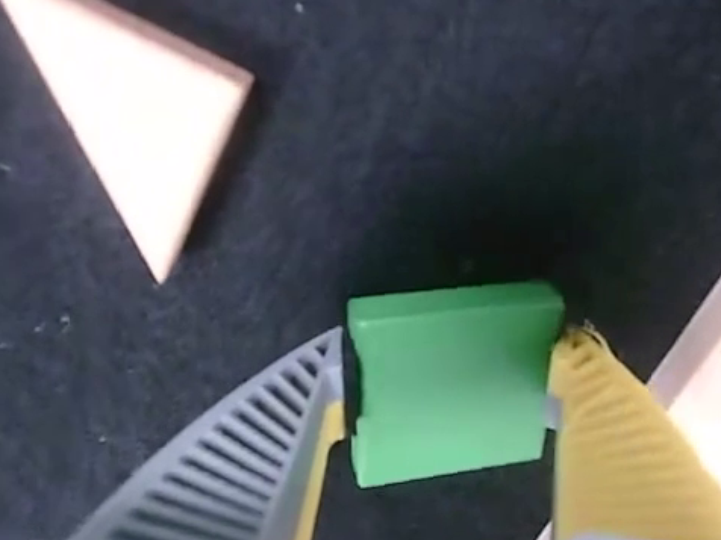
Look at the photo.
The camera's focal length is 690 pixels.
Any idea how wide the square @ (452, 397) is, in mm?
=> 32
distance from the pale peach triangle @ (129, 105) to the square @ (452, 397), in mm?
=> 67
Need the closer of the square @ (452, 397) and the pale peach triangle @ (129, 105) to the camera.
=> pale peach triangle
